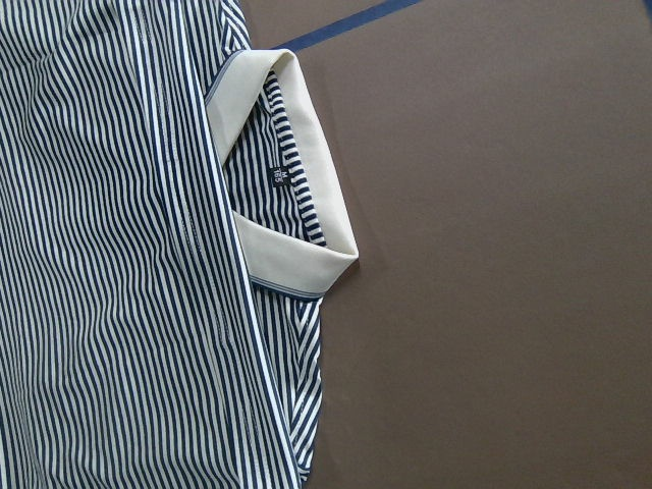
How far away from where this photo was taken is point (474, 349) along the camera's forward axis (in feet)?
0.98

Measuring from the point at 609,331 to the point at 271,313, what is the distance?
0.22 meters

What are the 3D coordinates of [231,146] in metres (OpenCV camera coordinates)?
(-0.070, -0.071, 0.347)

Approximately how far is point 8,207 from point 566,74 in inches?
17.23

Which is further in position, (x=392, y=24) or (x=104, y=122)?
(x=104, y=122)

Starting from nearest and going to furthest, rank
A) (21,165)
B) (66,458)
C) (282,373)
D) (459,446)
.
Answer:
(459,446) → (282,373) → (66,458) → (21,165)

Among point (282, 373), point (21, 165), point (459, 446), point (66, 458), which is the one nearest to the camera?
point (459, 446)

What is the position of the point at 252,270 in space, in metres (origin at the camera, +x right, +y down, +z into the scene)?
(-0.054, 0.020, 0.336)

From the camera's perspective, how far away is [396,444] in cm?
30.8

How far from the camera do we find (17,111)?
15.70 inches

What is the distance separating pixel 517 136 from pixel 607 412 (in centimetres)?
17.7

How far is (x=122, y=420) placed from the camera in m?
0.35

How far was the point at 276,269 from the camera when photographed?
32.9 cm

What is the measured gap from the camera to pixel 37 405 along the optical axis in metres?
0.38

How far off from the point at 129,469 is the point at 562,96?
0.40m

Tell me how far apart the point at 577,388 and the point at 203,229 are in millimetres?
265

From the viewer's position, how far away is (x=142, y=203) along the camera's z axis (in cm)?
35.7

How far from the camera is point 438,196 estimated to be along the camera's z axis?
1.026ft

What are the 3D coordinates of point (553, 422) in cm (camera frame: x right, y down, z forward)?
(13.8, 10.9, 28.6)

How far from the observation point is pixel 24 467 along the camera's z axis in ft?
1.23

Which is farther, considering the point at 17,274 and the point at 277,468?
the point at 17,274

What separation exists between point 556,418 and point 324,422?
0.481 feet

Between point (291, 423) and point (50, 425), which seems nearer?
point (291, 423)
